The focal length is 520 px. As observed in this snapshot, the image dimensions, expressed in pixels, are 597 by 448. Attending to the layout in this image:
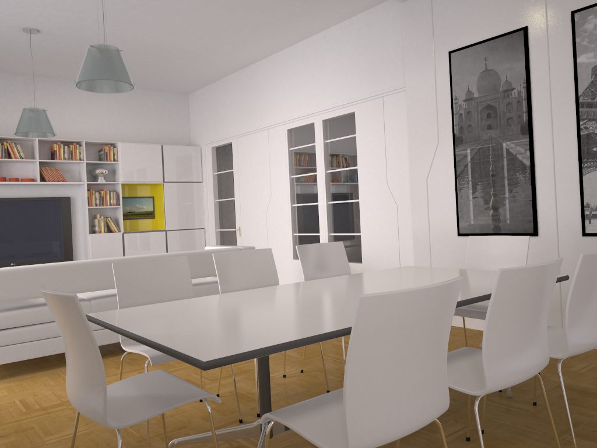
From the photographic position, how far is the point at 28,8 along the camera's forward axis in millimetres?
5527

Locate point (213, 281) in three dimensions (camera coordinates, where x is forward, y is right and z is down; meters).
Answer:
(5.27, -0.86, 0.70)

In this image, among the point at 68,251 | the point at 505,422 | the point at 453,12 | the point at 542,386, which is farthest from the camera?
the point at 68,251

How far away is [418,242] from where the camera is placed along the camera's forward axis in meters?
5.35

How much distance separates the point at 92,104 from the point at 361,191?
5.00 m

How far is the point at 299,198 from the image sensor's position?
7.20 metres

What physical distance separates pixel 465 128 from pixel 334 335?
3514mm

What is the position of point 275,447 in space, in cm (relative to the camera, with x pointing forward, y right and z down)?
(258, -12, 117)

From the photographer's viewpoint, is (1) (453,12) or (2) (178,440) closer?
(2) (178,440)

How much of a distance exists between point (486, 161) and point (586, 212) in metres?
0.97

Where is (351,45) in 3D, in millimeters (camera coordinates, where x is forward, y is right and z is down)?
(6242, 644, -2027)

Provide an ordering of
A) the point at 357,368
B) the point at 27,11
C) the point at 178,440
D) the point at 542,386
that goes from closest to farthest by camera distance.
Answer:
the point at 357,368 < the point at 542,386 < the point at 178,440 < the point at 27,11

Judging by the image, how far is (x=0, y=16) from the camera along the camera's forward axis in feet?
18.7

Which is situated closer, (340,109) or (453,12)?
(453,12)

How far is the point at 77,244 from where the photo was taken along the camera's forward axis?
822cm

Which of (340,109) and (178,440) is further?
(340,109)

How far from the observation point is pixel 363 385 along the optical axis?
148 centimetres

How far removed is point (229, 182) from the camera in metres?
9.47

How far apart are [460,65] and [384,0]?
57.2 inches

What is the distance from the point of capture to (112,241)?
8268 millimetres

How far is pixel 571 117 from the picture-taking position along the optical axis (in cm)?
412

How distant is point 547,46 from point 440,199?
1639mm

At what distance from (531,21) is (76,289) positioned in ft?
14.5
